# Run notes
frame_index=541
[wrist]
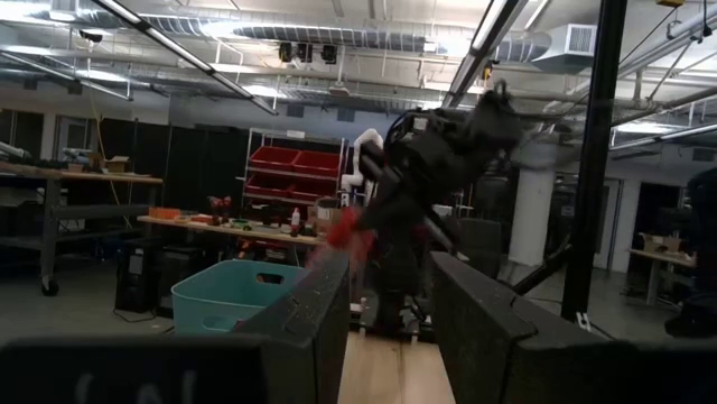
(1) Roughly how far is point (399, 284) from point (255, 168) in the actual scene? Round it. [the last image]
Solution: 3.0 metres
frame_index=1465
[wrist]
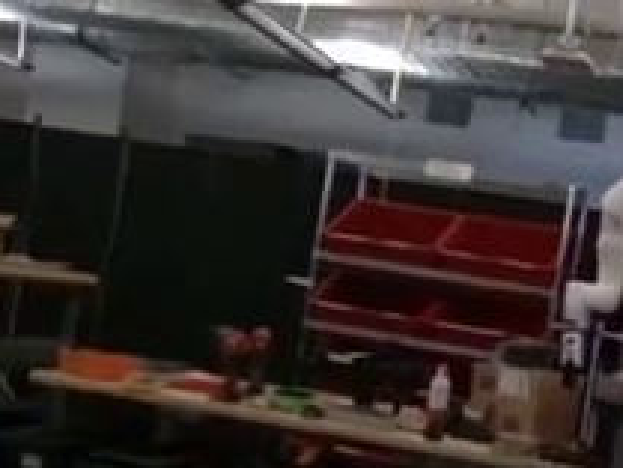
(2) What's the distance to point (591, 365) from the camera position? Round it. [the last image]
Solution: 2.7 metres
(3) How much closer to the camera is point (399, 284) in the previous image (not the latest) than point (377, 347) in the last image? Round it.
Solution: 2.8 metres
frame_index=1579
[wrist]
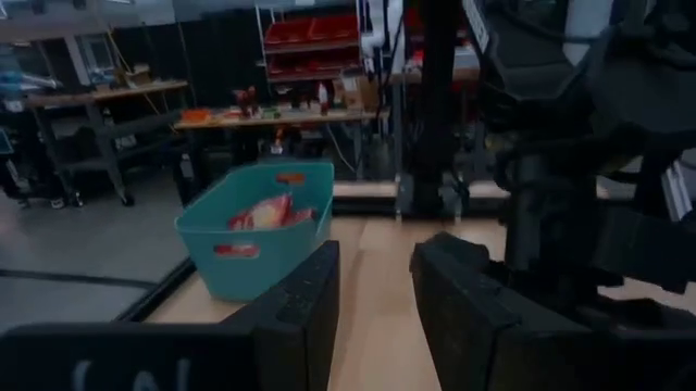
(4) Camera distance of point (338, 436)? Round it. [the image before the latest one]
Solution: 2.9 metres
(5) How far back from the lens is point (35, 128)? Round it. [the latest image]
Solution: 3.1 metres
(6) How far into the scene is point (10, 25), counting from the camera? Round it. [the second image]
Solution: 5.8 metres
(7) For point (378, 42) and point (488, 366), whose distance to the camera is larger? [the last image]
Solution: Point (378, 42)
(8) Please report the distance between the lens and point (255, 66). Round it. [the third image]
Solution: 4.0 metres
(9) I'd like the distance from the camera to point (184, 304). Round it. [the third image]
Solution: 0.5 metres
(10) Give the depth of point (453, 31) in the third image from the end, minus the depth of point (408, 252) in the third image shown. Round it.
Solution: 2.6 metres
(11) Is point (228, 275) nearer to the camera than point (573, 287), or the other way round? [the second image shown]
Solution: Point (573, 287)
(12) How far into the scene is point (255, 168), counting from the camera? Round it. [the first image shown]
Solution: 3.5 metres
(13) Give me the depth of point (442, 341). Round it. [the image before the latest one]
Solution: 3.5 metres
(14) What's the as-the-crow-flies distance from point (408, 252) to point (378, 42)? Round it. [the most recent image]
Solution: 2.2 metres
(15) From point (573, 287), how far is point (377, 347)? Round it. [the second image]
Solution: 1.0 metres
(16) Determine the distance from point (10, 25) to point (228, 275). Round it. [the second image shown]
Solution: 2.2 metres
